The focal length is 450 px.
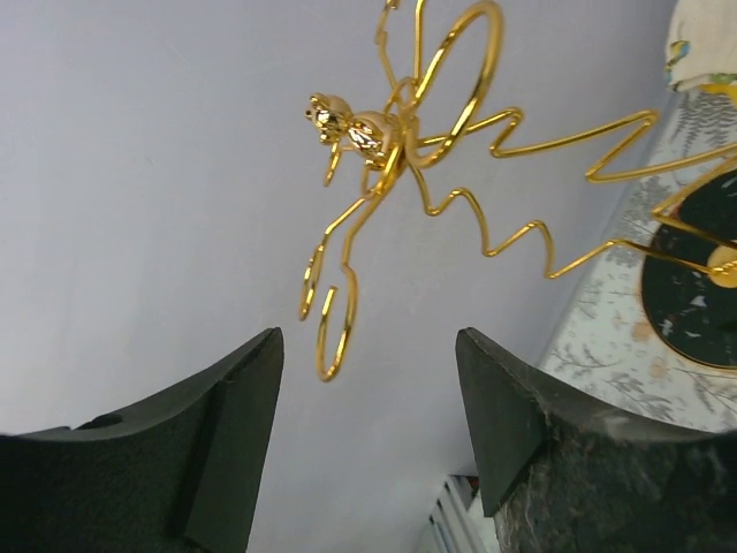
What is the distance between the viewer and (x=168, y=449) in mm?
67

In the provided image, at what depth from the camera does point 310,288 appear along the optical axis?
1.573 feet

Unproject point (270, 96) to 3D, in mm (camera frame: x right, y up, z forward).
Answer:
(-93, 168, 407)

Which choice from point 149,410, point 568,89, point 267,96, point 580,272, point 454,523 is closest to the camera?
point 149,410

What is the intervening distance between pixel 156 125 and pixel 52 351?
26.0cm

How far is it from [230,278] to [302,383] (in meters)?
0.15

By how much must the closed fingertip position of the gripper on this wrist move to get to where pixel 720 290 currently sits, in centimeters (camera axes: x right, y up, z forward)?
(25.2, 1.2, 17.3)

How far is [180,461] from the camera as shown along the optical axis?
71 mm

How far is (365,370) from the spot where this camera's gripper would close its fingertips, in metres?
0.40

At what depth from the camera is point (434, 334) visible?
1.752 ft

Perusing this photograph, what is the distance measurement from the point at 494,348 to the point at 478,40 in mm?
392

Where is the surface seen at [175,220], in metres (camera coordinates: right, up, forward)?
(-0.190, 0.059, 0.433)

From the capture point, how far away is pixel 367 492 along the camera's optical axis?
61.2 centimetres

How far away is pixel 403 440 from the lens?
588 millimetres

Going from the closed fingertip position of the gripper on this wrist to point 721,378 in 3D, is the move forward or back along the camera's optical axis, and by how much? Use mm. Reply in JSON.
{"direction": "forward", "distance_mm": 177}

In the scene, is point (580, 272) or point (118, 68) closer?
point (118, 68)

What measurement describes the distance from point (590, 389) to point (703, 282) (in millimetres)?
150

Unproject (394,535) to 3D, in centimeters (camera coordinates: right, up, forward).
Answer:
(3.2, -37.0, 65.3)

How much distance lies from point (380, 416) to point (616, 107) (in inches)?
17.33

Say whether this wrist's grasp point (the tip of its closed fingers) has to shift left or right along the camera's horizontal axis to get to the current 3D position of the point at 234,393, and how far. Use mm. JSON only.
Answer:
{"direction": "left", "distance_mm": 29}

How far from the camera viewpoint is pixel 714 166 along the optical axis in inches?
14.49

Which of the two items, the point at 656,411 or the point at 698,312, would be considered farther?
the point at 656,411

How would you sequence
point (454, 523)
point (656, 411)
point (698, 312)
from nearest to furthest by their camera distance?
point (698, 312) → point (656, 411) → point (454, 523)

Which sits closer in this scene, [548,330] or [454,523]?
[548,330]

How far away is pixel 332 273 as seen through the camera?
48.2 centimetres

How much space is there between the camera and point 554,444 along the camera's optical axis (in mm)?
71

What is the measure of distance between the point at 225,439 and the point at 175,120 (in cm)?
38.5
